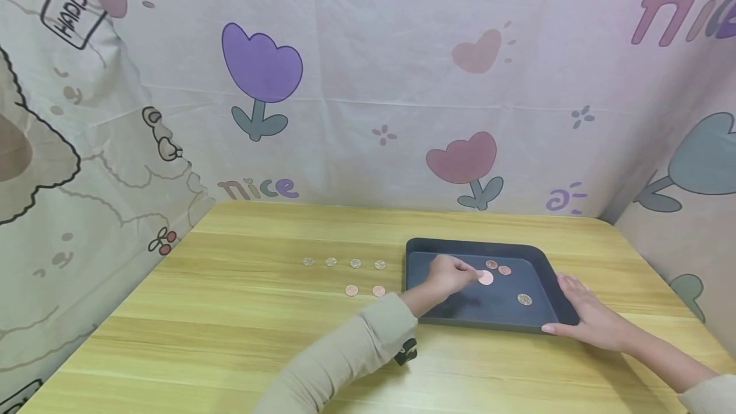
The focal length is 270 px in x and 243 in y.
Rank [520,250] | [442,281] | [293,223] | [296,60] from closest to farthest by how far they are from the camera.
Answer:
[442,281], [296,60], [520,250], [293,223]

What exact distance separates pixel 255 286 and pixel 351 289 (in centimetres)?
17.8

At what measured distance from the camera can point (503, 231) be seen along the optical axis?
59.2 cm

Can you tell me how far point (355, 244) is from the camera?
0.583 metres

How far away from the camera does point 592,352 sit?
1.330 ft

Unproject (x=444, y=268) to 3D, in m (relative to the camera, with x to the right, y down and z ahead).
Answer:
(0.102, 0.103, 0.394)

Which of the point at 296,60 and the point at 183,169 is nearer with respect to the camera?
the point at 296,60

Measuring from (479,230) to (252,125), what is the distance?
551mm

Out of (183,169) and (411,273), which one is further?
(183,169)

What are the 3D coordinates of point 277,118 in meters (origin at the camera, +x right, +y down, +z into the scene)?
(-0.199, -0.197, 0.544)

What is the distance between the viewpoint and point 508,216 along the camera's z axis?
2.176ft

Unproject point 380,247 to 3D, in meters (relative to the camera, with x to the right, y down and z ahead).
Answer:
(0.013, 0.100, 0.576)

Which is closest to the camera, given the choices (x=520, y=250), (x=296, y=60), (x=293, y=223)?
(x=296, y=60)

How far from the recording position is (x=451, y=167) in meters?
0.593

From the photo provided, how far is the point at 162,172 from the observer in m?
0.545

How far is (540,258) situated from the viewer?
1.814ft

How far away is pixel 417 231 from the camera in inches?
23.66

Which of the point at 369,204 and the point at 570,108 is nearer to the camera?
the point at 570,108

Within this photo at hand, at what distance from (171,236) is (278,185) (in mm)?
254

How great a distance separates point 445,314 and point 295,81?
53.1cm

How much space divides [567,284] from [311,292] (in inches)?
17.51

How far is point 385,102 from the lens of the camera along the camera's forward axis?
49.2cm

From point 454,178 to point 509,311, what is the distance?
31.6 cm
